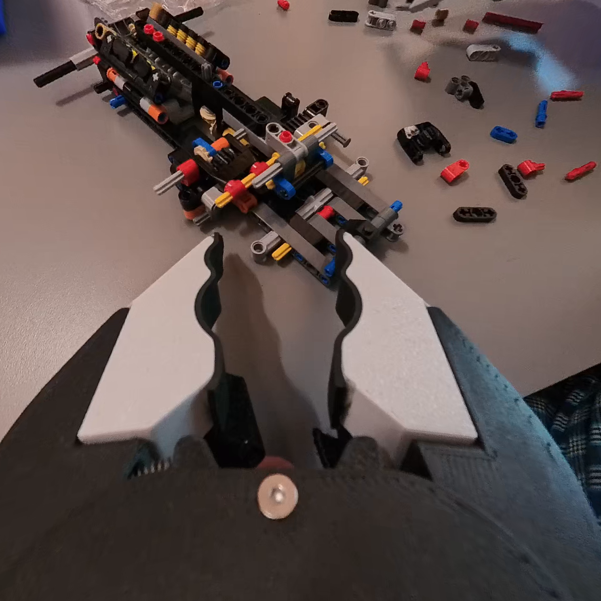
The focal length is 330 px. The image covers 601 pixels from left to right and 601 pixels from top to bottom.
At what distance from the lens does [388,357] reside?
80 millimetres

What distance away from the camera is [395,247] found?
0.175 meters

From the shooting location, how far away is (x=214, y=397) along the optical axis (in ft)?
0.238

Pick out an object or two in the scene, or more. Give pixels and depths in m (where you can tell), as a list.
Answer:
- grey table (17, 218): 0.149 m
- grey pin (401, 7)
- partly built Lego chassis (227, 142): 0.148 m

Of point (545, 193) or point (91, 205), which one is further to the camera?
point (545, 193)

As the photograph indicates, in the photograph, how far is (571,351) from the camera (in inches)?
6.66

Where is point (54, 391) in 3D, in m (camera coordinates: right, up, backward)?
(-0.052, -0.019, -0.068)

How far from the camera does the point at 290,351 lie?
0.148 m

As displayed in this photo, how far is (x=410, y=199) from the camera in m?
0.188

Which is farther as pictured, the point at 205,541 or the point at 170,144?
the point at 170,144

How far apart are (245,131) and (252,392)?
0.407 feet

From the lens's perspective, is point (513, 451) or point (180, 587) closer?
point (180, 587)

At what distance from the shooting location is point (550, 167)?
8.36 inches

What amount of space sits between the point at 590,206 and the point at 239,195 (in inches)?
8.34

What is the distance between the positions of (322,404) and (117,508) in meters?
0.101

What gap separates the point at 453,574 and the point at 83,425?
0.064 metres

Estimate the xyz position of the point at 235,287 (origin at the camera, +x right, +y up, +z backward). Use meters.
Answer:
(-0.032, 0.007, -0.154)

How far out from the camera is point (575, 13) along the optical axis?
0.288 meters
